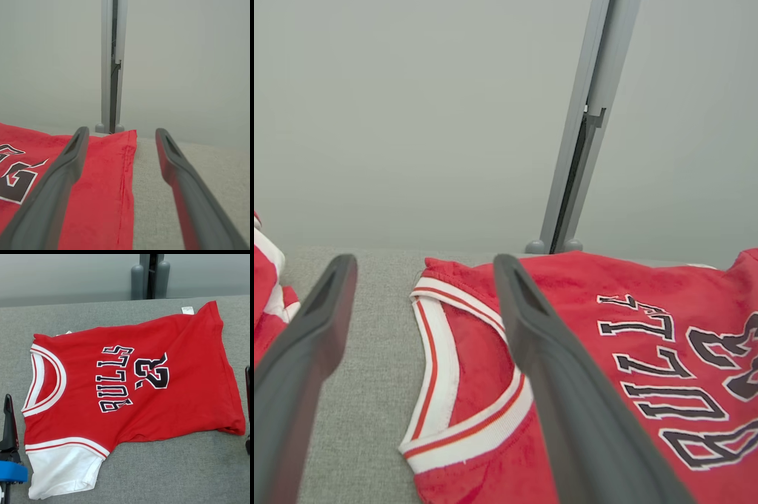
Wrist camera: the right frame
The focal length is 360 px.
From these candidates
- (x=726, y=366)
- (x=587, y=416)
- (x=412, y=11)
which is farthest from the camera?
(x=412, y=11)

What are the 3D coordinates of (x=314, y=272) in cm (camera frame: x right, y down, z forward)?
(-18.9, 2.0, 33.2)

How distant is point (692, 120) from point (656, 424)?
653 mm

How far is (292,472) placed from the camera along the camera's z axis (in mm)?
55

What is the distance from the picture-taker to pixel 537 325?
0.264 feet

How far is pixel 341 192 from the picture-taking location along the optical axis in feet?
2.086

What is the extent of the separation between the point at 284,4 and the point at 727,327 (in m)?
0.696

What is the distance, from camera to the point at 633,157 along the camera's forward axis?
2.427 feet

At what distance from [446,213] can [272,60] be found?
0.388 metres

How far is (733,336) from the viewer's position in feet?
1.025

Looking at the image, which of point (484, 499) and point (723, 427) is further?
point (723, 427)

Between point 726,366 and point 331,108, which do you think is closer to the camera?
point 726,366

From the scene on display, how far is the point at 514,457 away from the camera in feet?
0.620

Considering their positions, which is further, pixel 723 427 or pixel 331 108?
pixel 331 108

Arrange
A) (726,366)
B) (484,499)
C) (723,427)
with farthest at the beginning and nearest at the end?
(726,366) > (723,427) > (484,499)

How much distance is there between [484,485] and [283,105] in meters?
0.637

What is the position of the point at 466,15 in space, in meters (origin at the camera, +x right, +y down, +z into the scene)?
(-0.061, -0.367, 0.567)

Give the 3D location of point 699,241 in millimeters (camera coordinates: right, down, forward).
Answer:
(408, -21, 854)

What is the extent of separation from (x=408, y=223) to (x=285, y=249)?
328 mm

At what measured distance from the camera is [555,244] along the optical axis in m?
0.799

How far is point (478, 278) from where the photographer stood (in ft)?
1.012

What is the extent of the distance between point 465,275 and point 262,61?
0.525 m

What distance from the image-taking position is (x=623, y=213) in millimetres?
791
